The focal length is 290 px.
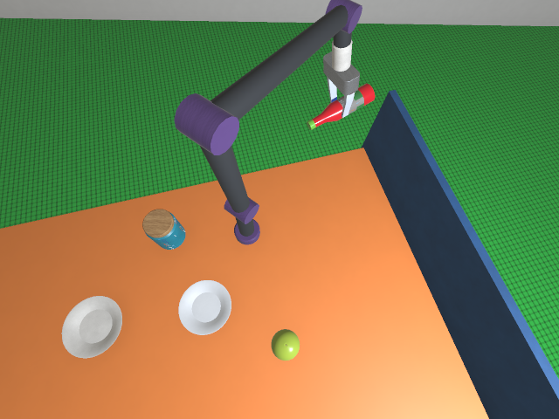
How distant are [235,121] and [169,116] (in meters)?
1.96

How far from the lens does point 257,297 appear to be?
808mm

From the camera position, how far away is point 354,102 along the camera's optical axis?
926 mm

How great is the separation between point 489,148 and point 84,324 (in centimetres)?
251.5

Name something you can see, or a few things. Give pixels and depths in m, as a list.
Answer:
- bottle (338, 106): 0.921 m
- plate (92, 326): 0.763 m
- jar (163, 229): 0.752 m

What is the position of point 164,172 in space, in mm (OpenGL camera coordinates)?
(-761, 246, -1923)

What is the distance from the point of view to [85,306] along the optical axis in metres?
0.77

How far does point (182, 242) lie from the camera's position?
0.85 meters

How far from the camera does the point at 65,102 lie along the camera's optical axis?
2.13 m

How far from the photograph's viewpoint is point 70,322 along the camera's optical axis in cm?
75.6

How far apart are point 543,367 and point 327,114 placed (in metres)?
0.79

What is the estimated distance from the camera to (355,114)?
85.10 inches

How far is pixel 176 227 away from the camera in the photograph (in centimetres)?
78.5

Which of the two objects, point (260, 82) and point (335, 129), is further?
point (335, 129)

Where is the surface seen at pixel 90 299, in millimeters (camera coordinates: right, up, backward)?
(-505, -242, -776)

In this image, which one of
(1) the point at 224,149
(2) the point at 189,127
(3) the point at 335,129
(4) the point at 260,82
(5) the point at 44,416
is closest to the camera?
(2) the point at 189,127

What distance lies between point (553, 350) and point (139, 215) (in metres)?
2.15

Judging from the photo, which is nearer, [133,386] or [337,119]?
[133,386]
